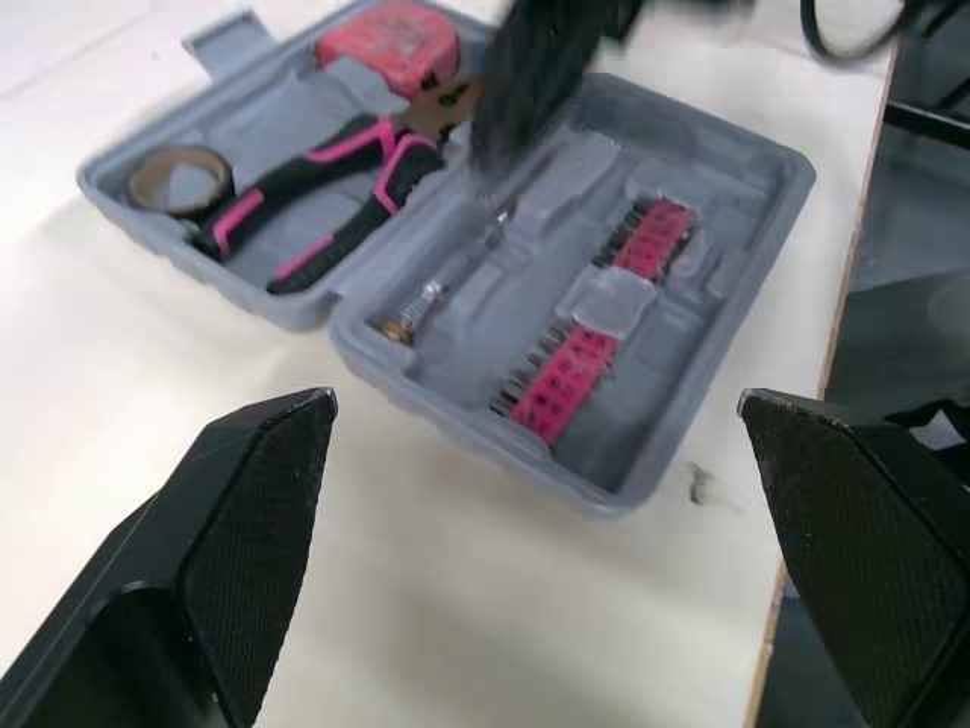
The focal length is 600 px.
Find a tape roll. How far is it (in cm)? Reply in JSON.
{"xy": [170, 175], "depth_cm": 24.7}
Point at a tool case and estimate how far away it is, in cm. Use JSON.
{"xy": [628, 147], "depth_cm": 27.6}
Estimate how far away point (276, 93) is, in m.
0.28
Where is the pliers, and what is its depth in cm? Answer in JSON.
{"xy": [405, 140], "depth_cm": 25.8}
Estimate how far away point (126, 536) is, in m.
0.06
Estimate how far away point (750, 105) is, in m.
0.32
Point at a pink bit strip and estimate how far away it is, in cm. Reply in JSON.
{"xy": [567, 378], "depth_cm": 19.9}
